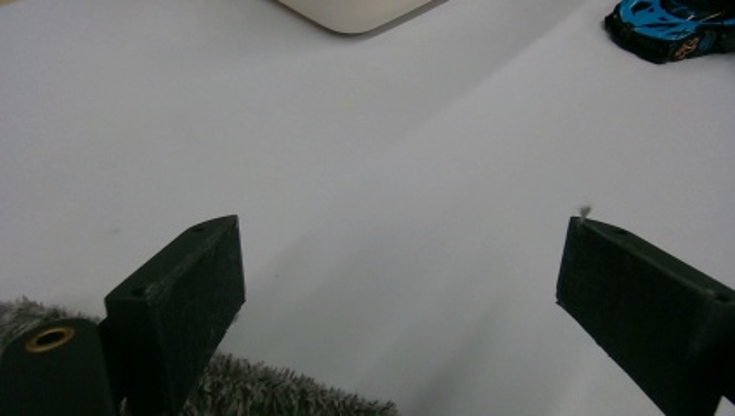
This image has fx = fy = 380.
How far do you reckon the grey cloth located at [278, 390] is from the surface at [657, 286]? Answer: About 11.9 centimeters.
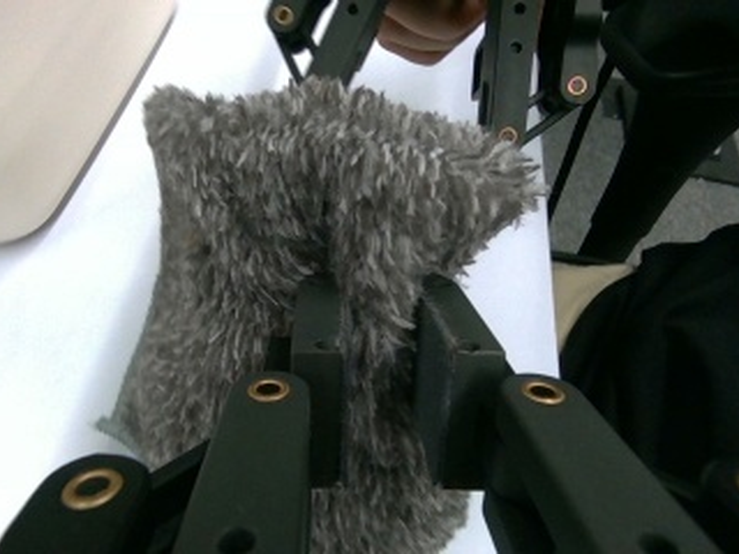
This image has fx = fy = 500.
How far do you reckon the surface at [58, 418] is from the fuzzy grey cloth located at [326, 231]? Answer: About 19.6 centimeters.
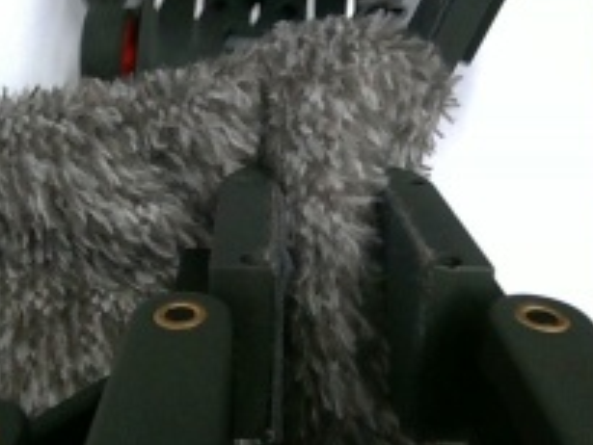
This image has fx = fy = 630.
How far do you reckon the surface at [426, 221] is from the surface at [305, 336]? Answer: About 2.3 centimeters.
